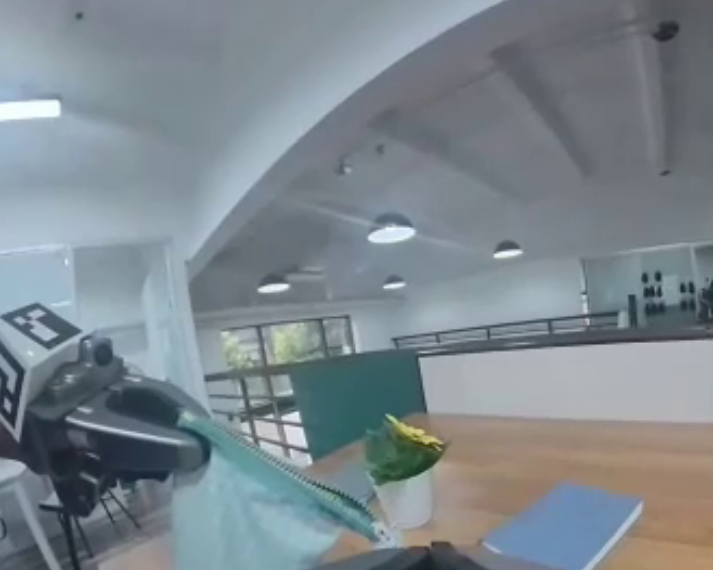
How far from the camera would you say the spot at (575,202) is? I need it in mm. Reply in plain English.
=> Measured from the camera, the spot at (575,202) is 4712 mm away.
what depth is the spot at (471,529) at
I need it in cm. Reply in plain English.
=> Measured from the camera, the spot at (471,529) is 36.4 cm away.
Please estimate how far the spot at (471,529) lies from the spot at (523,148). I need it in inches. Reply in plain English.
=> Going straight from the spot at (471,529) to the spot at (523,148) covers 188.3 in.
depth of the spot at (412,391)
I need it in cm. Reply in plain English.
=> From the lens, the spot at (412,391) is about 110.0 cm away.
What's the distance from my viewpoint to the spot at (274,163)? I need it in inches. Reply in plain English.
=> The spot at (274,163) has a depth from the camera of 79.0 in.
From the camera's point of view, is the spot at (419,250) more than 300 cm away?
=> Yes.
